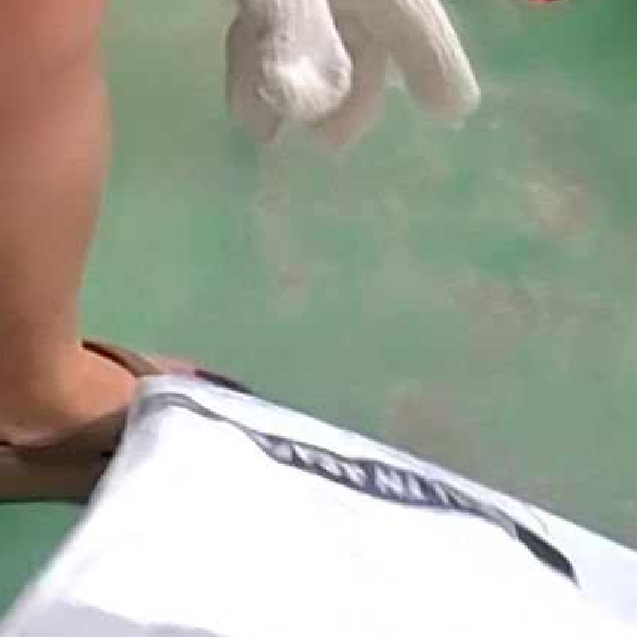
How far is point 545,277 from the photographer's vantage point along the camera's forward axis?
3.415ft

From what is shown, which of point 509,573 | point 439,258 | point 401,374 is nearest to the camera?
point 509,573

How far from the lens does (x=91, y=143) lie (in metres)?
0.587

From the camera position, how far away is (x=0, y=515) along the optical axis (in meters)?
0.802

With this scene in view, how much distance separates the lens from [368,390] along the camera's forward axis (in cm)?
92.4

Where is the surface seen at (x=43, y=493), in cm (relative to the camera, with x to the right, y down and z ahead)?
(-20.7, 12.9, 81.0)

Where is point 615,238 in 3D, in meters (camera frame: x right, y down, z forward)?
(0.307, -0.084, 1.083)

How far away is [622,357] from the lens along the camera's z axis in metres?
0.975

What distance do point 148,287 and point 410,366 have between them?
0.834 ft

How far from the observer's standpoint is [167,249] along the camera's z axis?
40.58 inches

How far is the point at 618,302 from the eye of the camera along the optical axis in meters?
1.026

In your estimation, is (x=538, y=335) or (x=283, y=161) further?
(x=283, y=161)

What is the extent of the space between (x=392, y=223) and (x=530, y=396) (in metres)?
0.252

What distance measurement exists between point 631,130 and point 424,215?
1.078 feet

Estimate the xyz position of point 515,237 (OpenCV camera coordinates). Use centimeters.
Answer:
(20.4, -8.5, 108.1)

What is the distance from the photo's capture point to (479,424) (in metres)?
0.904

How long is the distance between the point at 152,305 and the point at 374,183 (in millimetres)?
300

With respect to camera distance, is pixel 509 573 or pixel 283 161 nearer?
pixel 509 573

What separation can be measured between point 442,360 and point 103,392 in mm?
329

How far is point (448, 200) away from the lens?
1.119 metres

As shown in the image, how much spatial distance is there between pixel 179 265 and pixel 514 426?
347 mm

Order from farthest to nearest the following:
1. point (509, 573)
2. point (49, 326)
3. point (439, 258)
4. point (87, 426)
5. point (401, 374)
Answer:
point (439, 258) → point (401, 374) → point (87, 426) → point (49, 326) → point (509, 573)

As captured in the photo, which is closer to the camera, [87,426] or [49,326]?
[49,326]
